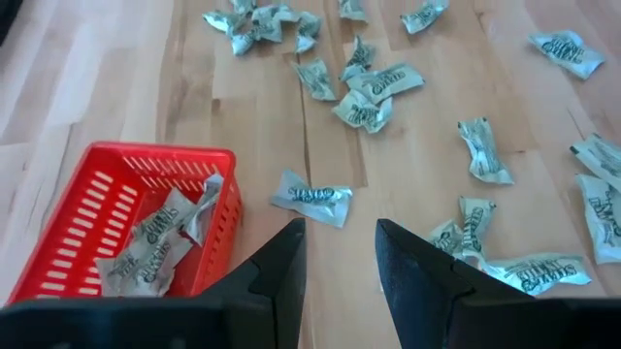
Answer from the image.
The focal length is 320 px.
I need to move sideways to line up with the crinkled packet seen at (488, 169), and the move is 0.117 meters to the right.
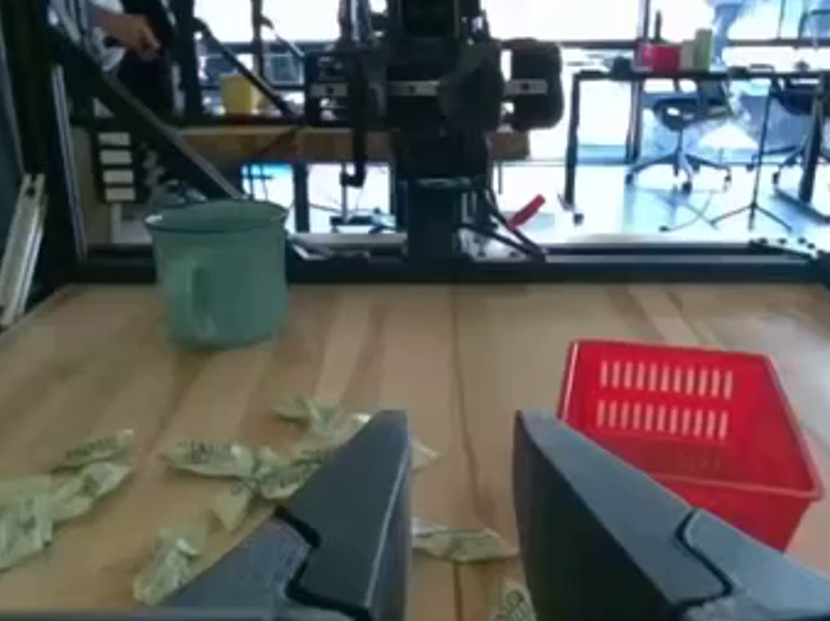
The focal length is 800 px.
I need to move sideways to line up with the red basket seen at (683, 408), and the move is 0.154 meters to the right.
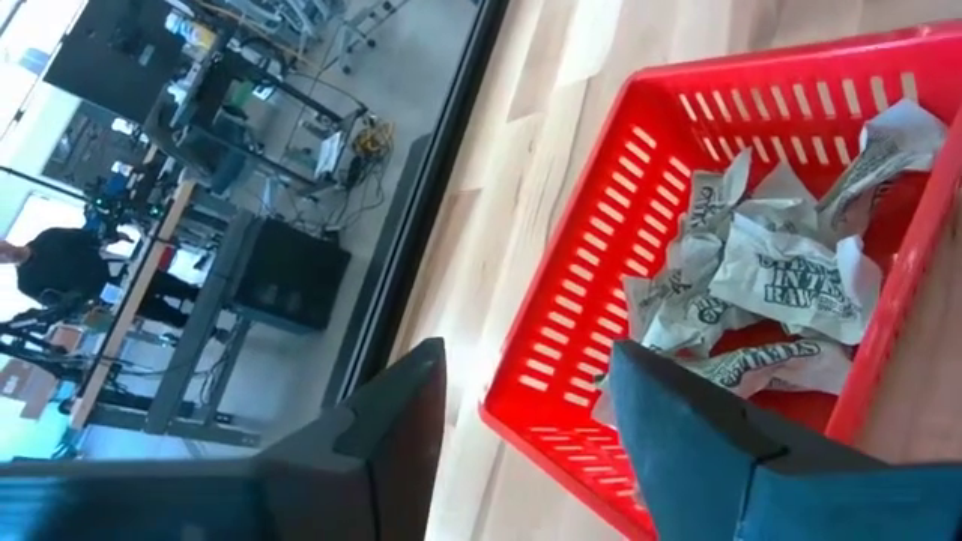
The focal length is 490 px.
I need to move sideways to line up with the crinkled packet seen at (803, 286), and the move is 0.090 meters to the right.
